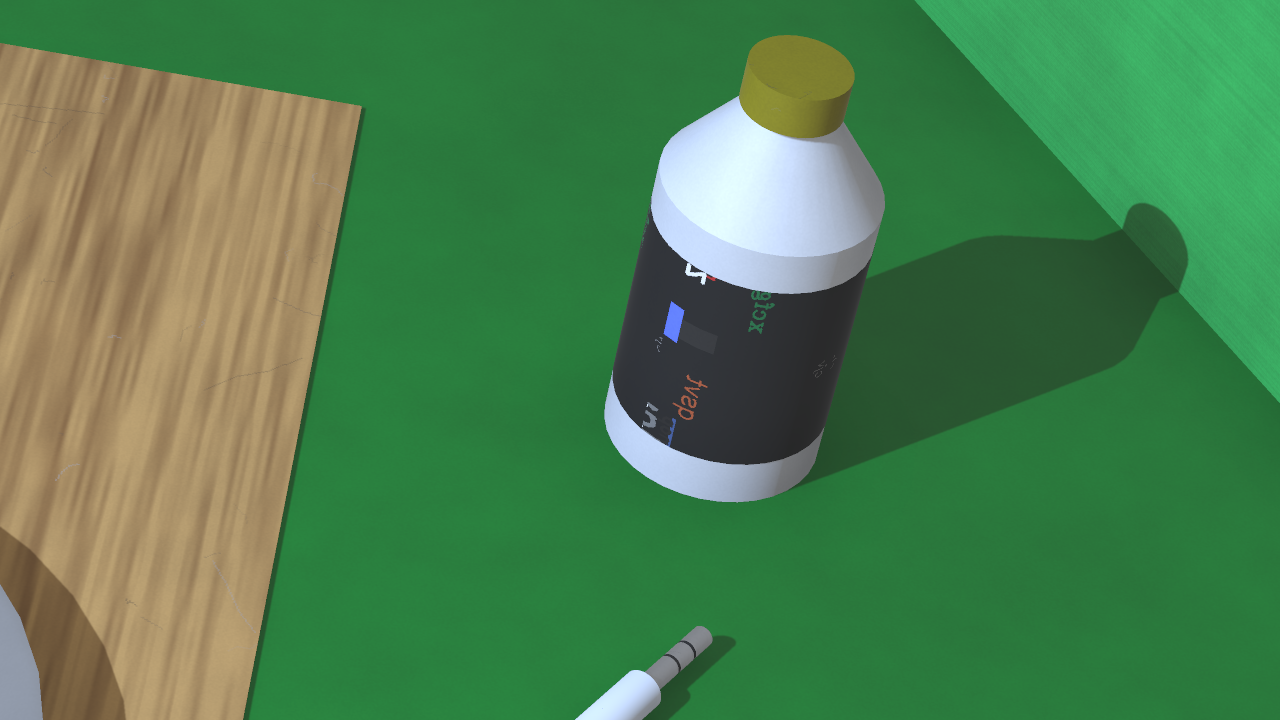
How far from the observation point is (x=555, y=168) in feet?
3.89

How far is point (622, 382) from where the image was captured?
1077mm

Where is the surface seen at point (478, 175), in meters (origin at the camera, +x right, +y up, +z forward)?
(-0.051, 0.059, 1.176)

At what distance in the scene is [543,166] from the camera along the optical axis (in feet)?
3.89

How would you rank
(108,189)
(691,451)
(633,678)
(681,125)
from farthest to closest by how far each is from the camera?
1. (681,125)
2. (108,189)
3. (691,451)
4. (633,678)

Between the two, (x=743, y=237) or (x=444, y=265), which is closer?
(x=743, y=237)

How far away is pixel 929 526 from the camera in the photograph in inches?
42.74

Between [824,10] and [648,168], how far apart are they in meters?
0.12

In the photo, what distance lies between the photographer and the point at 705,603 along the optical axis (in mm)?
1044

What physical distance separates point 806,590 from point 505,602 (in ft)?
0.29

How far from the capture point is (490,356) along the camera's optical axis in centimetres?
111.0

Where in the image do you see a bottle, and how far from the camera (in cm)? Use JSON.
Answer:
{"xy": [747, 283], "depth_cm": 102.6}

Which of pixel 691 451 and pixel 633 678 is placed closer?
pixel 633 678

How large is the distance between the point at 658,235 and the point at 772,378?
0.172 ft

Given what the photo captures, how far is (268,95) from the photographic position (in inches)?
46.70

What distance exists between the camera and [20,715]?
93.4cm

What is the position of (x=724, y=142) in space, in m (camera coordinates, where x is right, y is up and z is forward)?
(0.023, 0.060, 1.023)

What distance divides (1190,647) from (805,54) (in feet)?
0.68
